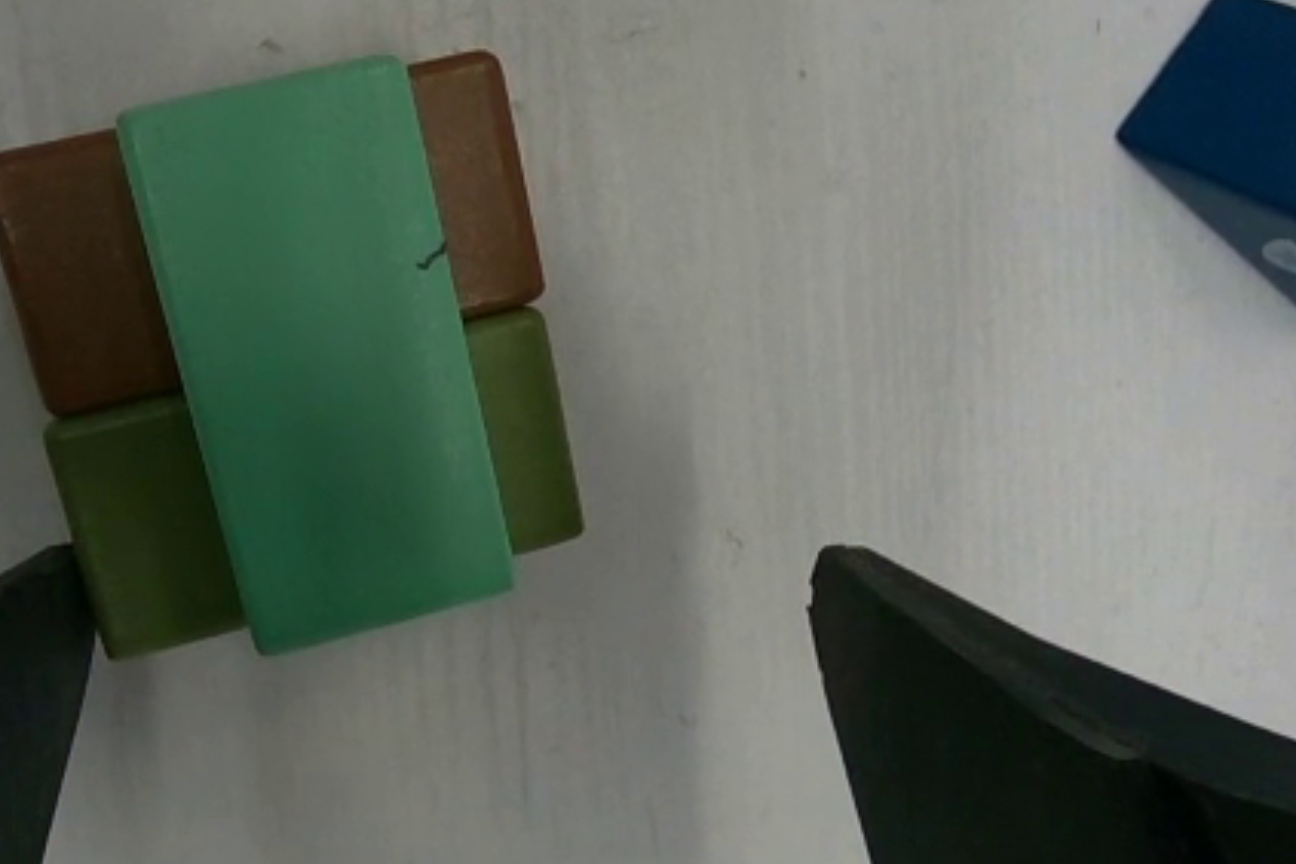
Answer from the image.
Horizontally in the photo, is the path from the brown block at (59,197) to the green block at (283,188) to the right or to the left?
Right
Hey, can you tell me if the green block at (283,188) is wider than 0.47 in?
Yes
